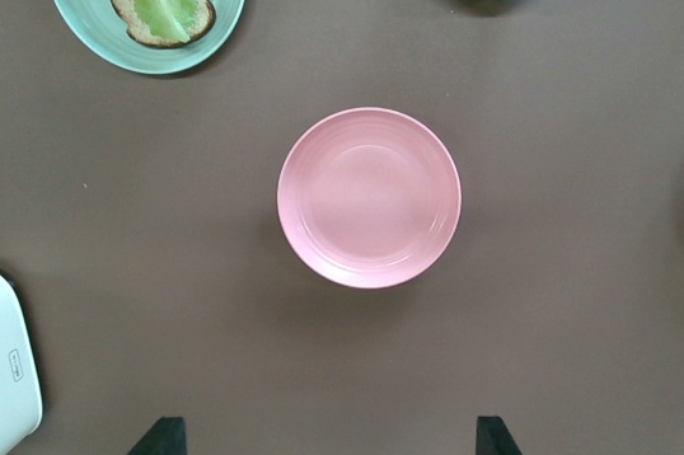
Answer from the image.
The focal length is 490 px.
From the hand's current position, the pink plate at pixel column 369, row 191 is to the right.
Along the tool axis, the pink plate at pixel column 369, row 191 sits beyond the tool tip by 39.8 centimetres.
